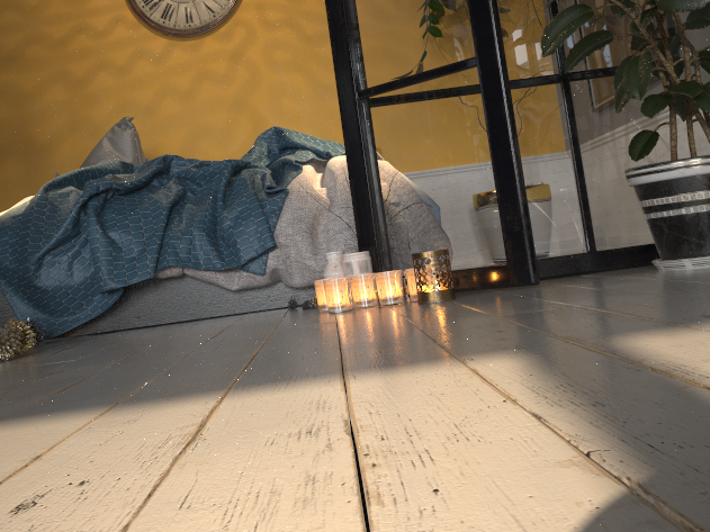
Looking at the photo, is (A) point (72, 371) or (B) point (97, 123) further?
(B) point (97, 123)

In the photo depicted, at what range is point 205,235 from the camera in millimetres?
3549

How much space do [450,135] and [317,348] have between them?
48.7 inches

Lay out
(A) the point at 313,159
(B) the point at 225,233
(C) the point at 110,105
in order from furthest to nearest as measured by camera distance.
(C) the point at 110,105 > (A) the point at 313,159 > (B) the point at 225,233

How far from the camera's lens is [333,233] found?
352 cm

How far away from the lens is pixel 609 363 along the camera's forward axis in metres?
1.13

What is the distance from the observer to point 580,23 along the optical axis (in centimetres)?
266

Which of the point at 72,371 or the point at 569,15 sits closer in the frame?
the point at 72,371

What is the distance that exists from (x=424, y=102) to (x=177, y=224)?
1123mm

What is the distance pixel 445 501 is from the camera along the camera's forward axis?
0.64m

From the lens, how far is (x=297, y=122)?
5.82 meters

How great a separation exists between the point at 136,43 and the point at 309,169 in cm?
245

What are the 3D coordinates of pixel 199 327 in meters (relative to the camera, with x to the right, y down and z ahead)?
(-0.48, 0.19, 3.13)

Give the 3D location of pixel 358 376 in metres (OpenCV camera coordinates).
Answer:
(0.00, 0.14, 1.34)

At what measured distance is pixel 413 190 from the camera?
302cm

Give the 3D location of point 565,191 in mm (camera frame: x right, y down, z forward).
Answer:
(676, -239, 3198)

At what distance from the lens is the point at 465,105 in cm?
285

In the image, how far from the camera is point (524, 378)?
1115 millimetres

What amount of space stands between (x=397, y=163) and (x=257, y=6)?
3100mm

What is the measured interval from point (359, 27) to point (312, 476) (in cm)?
252

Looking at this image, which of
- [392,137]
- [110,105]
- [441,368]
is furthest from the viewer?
[110,105]

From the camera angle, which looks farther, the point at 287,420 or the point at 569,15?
the point at 569,15

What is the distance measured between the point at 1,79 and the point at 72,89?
421 millimetres
